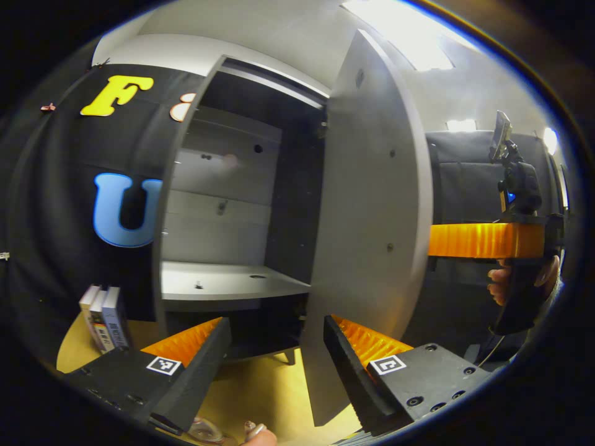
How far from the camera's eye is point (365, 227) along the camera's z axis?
385mm

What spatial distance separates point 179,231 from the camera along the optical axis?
534mm

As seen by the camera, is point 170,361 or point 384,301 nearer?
point 170,361

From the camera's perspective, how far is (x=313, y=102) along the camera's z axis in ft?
1.639

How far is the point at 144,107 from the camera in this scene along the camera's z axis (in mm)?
540

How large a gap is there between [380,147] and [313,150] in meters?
0.243

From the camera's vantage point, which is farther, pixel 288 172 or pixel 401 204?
pixel 288 172

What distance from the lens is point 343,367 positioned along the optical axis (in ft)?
0.272

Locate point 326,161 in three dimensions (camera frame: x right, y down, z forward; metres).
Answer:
(0.080, -0.184, 0.497)

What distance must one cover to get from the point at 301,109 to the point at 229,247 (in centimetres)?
57.5

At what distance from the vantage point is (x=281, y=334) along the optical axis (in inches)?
19.98

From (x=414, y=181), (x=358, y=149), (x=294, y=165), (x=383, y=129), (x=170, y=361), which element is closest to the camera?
(x=170, y=361)

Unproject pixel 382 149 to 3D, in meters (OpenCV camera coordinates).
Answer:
(0.180, -0.172, 0.362)

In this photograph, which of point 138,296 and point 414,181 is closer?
point 414,181

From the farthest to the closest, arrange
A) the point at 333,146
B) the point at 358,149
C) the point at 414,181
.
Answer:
the point at 333,146 → the point at 358,149 → the point at 414,181

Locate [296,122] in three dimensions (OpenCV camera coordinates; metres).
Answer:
(0.006, -0.423, 0.649)

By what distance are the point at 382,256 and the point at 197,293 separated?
1.149ft

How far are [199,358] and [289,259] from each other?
52.4cm

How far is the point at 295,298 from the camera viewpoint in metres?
0.516

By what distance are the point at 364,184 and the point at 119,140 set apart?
35.33 inches

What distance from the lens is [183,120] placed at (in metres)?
0.280

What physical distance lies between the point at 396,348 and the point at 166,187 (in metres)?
0.371

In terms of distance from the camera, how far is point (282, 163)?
70.8cm
